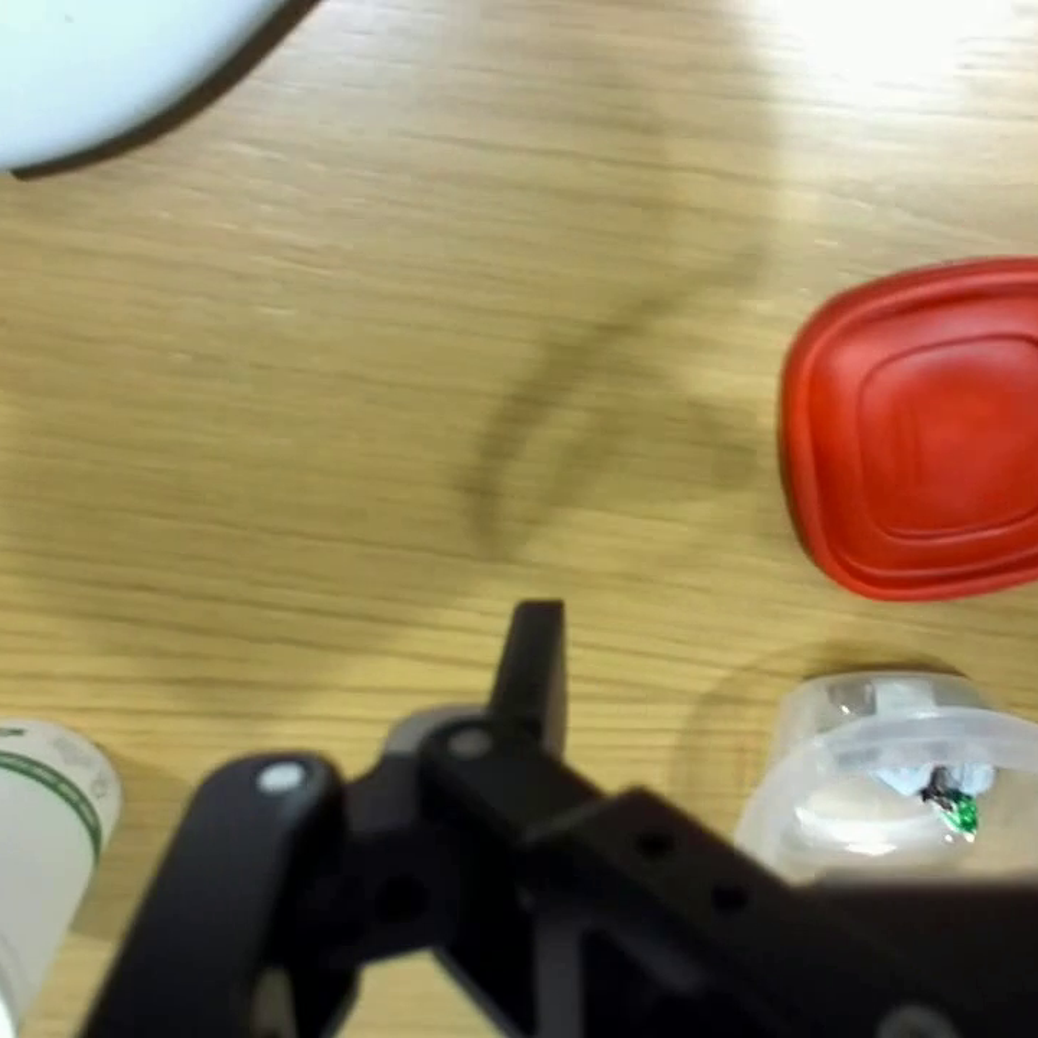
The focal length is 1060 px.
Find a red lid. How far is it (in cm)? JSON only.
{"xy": [959, 405], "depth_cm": 34.8}
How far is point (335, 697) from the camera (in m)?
0.388
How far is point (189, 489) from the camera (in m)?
0.354
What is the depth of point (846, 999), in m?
0.072
